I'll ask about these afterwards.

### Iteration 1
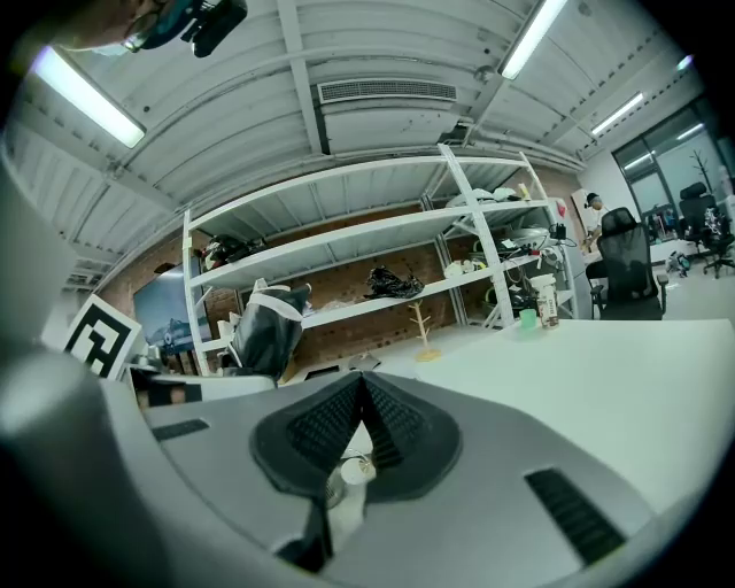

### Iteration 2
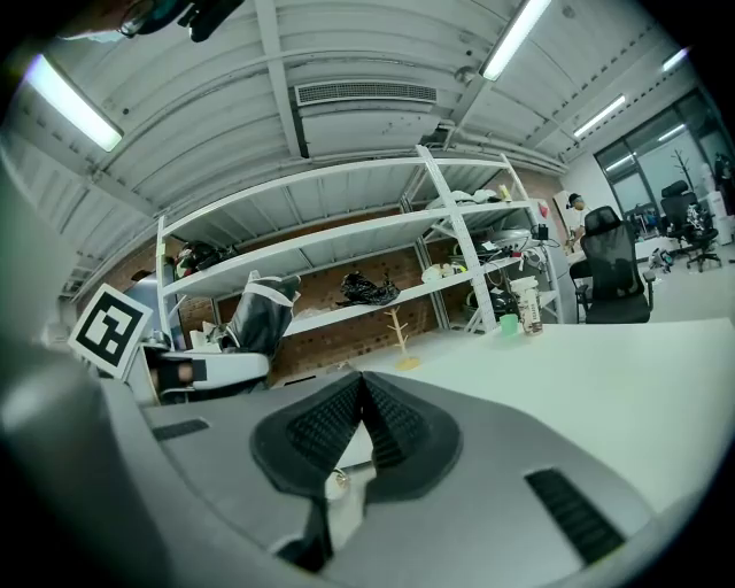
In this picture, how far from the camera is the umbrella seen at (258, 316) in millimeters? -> ~182 mm
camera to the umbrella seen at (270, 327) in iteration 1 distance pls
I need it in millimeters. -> ~165 mm
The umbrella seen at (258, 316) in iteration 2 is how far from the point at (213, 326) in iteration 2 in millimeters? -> ~1234 mm
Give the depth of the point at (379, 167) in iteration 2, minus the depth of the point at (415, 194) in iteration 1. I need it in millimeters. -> -509 mm
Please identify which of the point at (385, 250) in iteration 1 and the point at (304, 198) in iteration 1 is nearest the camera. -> the point at (304, 198) in iteration 1
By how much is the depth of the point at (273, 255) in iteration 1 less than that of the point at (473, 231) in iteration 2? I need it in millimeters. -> 862 mm
